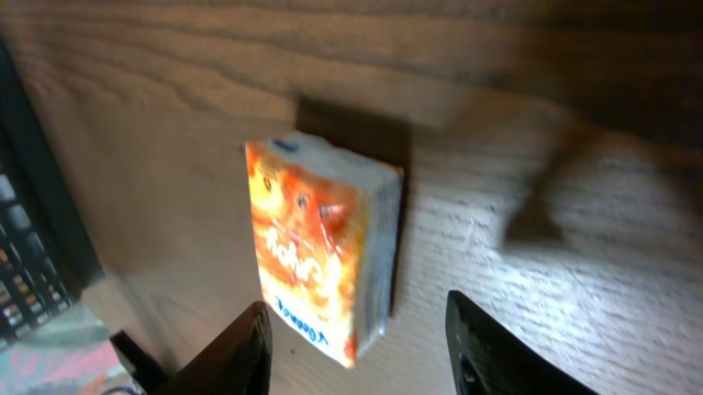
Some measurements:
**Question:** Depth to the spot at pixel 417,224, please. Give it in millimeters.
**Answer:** 120

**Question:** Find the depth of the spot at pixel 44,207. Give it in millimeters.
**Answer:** 408

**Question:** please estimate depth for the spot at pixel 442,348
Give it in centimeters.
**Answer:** 13.5

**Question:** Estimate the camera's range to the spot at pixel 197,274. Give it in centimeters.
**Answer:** 26.1

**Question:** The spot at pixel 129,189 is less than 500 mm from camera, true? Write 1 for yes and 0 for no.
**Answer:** 1

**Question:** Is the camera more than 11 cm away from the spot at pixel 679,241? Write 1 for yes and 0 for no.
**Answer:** 0

